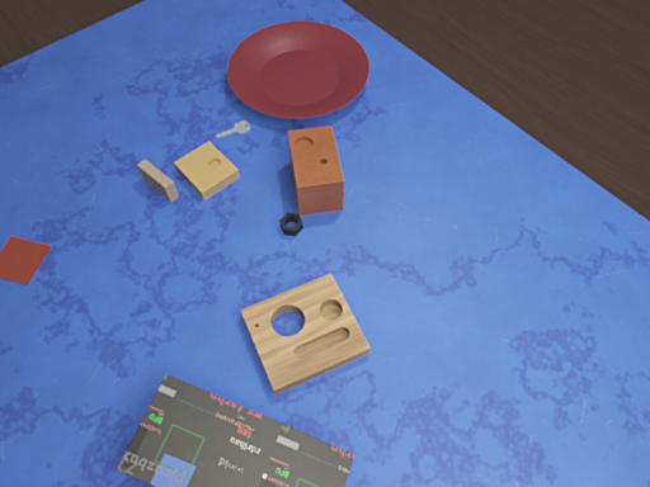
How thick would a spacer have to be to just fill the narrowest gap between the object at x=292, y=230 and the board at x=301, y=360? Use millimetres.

74

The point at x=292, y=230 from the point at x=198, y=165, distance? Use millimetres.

163

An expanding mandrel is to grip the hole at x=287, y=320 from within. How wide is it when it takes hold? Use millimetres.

39

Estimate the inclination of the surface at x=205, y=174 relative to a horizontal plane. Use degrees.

1

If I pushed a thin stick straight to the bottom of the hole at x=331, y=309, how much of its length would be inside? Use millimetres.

15

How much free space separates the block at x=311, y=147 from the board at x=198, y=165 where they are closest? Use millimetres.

70

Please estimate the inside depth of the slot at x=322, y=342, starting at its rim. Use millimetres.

10

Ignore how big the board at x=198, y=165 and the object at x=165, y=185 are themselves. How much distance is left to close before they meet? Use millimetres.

22

